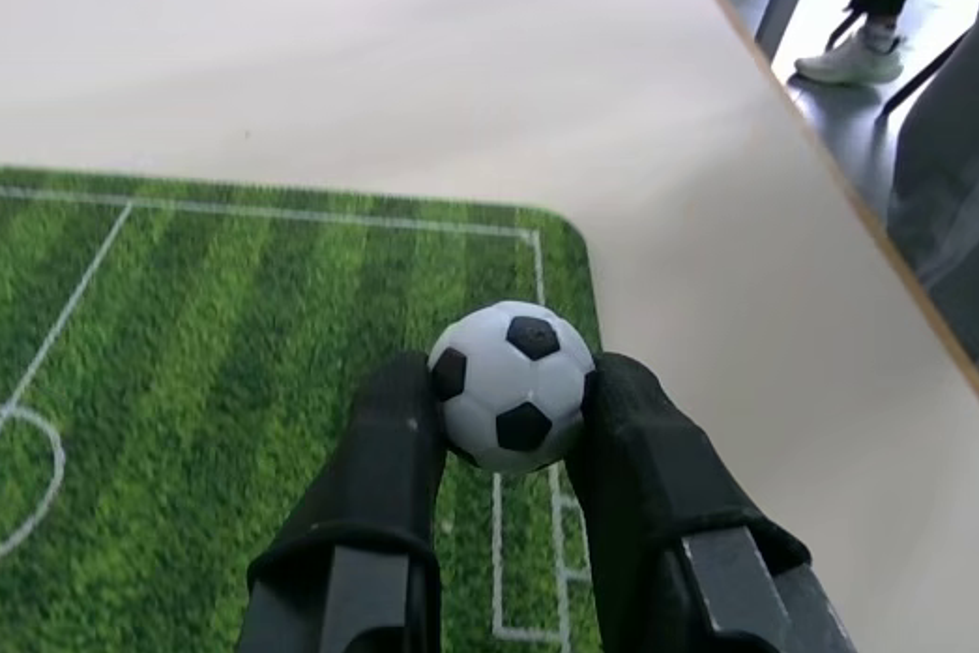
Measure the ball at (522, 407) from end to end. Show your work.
Actual size: about 2.2 cm
Edges: (493, 306), (539, 466)
Size in the image = sqrt((539 - 493)^2 + (466 - 306)^2) = 166 px
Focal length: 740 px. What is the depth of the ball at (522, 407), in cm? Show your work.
Depth = focal length * actual size / size in the image = 740 * 2.2 / 166 = 9.8 cm
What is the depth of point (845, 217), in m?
0.214
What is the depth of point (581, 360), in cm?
9.4
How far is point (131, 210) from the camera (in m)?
0.200
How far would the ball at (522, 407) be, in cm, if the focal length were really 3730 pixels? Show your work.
Depth = focal length * actual size / size in the image = 3730 * 2.2 / 166 = 49.4 cm
